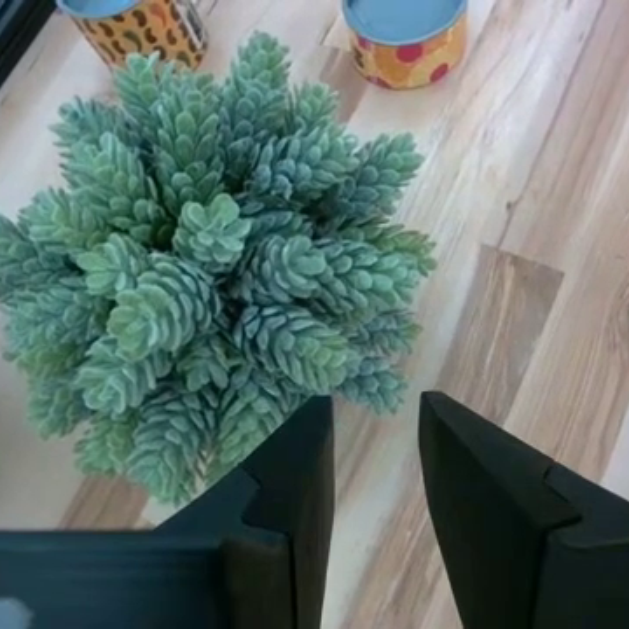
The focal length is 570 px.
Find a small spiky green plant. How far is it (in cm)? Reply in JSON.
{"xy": [201, 278], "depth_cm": 14.8}
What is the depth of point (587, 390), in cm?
24.4
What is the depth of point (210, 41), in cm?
34.4
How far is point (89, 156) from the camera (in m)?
0.150
